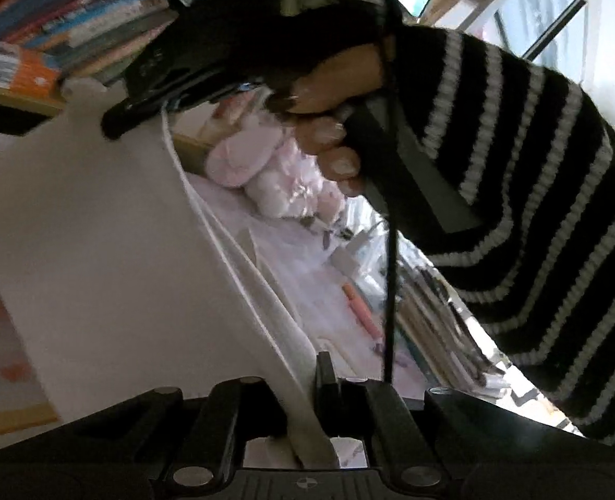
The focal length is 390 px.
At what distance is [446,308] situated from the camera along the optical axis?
25.86 inches

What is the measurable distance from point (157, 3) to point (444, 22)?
0.625 metres

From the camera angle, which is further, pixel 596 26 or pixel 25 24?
pixel 596 26

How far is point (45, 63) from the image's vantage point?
0.363 m

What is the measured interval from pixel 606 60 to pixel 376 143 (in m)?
2.578

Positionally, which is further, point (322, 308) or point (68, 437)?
point (322, 308)

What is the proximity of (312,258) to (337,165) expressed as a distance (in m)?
0.477

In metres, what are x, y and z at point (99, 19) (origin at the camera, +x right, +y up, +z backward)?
(-0.278, 0.313, -0.400)

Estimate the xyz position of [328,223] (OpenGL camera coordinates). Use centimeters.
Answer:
(4.1, 5.3, -76.7)

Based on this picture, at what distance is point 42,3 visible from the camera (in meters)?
0.328

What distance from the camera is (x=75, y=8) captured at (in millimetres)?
362

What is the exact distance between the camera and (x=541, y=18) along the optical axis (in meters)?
1.340

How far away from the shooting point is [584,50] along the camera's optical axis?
1.688m

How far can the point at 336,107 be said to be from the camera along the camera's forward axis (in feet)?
0.561

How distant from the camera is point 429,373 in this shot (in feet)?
1.953

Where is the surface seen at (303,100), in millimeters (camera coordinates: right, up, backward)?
(-2, 68, -170)

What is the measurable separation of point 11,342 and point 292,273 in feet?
1.325

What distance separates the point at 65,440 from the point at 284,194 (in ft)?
1.947

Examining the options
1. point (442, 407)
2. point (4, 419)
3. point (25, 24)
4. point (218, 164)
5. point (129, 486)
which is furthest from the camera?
point (218, 164)

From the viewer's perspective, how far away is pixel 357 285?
0.665 metres

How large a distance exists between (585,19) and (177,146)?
225.6 cm

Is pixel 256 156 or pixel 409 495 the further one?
pixel 256 156

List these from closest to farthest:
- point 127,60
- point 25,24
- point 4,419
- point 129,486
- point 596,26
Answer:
1. point 129,486
2. point 4,419
3. point 25,24
4. point 127,60
5. point 596,26
